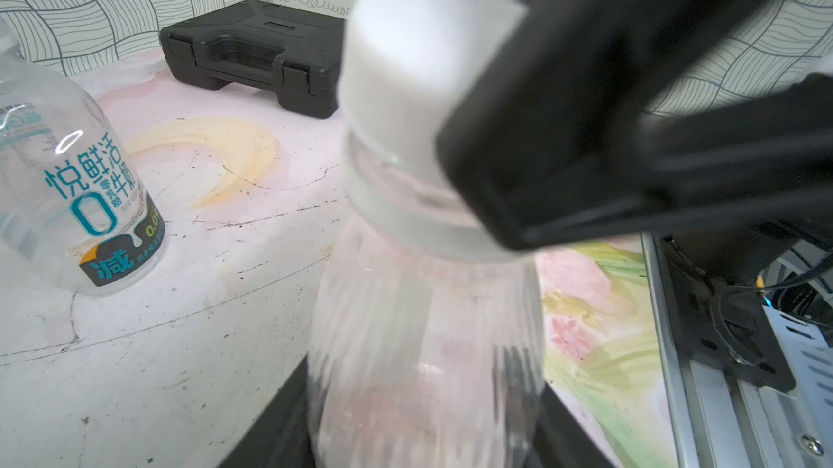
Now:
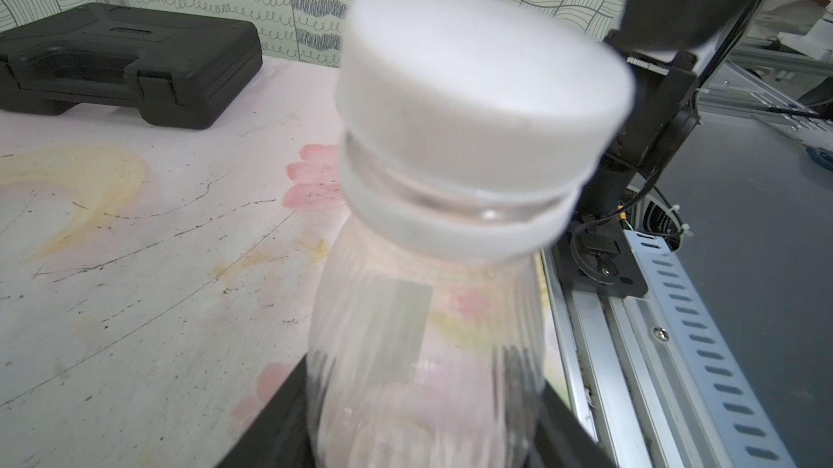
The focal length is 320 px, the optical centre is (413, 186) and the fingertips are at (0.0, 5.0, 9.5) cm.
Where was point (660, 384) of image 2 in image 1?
out of view
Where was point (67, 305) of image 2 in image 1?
[214, 252]
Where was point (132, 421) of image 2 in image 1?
[257, 367]
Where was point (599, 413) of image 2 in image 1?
out of view
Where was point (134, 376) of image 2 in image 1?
[260, 327]
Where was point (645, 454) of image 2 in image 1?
out of view
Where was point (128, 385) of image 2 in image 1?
[255, 334]
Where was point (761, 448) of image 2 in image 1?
out of view
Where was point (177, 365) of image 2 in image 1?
[293, 327]
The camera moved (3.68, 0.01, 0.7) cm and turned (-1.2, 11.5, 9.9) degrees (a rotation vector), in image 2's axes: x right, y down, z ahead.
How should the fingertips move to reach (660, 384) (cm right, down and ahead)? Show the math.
Match in image 1: out of view, so can't triangulate
Estimated depth ≈ 21.7 cm
Right of the camera ≈ 16.8 cm
Down from the camera ≈ 12.7 cm
From the fingertips = (right, down, depth) - fingertips = (16.8, 12.7, 21.7) - (0.0, 5.0, 9.5) = (16.8, 7.7, 12.2) cm
Is that point where the fingertips would close? no
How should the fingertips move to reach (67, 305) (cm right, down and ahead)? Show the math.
Match in image 1: (214, 252)
Lens distortion: small
With the camera's turn undone = (214, 252) rotated by (1.2, -11.5, -9.9) degrees = (130, 300)
Shift in x = 130 - 67 = 63 px
Pixels from centre = 130 - 413 = -283 px
Depth = (focal length * move right - pixels from centre * move ahead) / shift = (320 * 3.68 - (-283) * 0.7) / 63 = (1177.6 - (-198.1)) / 63 = 1375.7 / 63 = 21.8 cm
Right of the camera ≈ -23.7 cm
Down from the camera ≈ 7.7 cm
From the fingertips = (right, down, depth) - fingertips = (-23.7, 7.7, 21.8) - (0.0, 5.0, 9.5) = (-23.7, 2.7, 12.3) cm
Is that point where the fingertips would close? no
